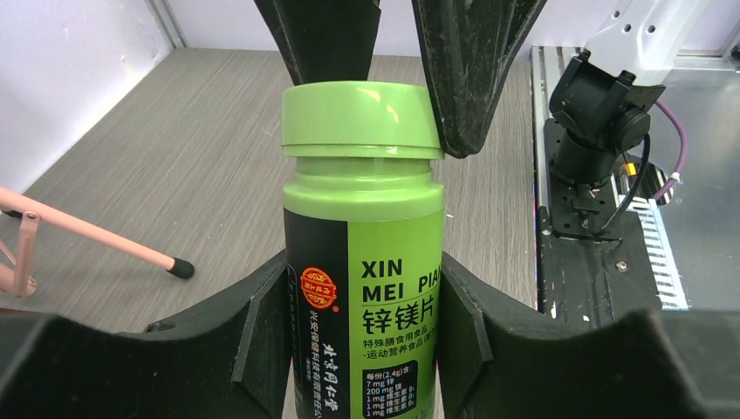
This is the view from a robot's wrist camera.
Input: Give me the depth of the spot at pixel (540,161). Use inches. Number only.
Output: 19.2
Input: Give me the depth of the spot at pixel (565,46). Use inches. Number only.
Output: 25.9
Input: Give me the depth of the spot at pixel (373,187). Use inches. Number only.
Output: 3.7
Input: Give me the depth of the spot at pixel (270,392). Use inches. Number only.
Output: 4.1
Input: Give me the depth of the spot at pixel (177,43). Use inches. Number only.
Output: 31.9
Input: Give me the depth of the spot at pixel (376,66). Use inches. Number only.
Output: 26.5
